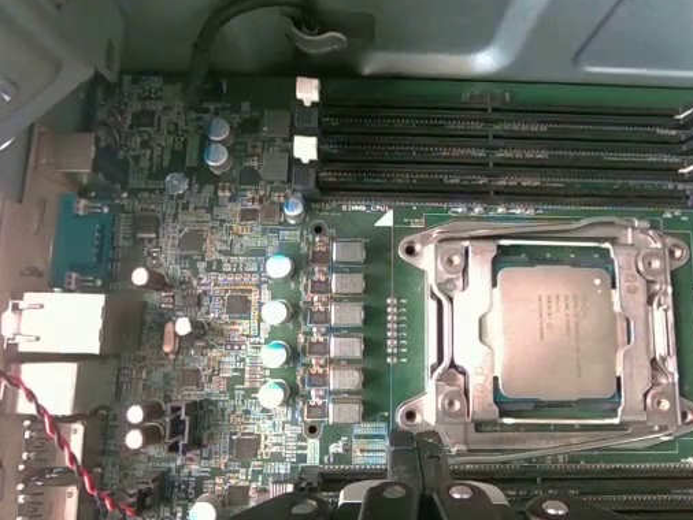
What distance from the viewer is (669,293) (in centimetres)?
17.6

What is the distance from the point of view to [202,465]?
17.9cm

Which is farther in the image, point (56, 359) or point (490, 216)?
point (490, 216)

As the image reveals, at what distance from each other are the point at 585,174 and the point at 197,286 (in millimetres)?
140

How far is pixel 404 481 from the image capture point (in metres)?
0.122

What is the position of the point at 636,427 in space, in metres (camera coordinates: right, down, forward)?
(0.096, 0.055, 0.173)

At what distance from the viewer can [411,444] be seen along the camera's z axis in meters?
0.144

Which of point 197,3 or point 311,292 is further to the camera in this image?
point 311,292

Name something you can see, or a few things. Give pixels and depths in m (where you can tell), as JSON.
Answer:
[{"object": "green motherboard", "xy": [219, 318], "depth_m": 0.185}, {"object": "silvery cpu cover", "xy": [658, 318], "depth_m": 0.175}, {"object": "black cable", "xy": [252, 3]}]

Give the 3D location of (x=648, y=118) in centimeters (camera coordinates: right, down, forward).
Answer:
(10.9, -5.1, 18.6)

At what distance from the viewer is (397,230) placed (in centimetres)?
18.8

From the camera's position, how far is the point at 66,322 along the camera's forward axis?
0.515 feet

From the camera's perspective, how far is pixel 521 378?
0.172 m

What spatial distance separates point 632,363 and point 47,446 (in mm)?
183

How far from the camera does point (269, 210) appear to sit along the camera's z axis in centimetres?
18.9

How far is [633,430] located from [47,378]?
0.591 feet

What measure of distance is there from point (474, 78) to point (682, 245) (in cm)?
9.6
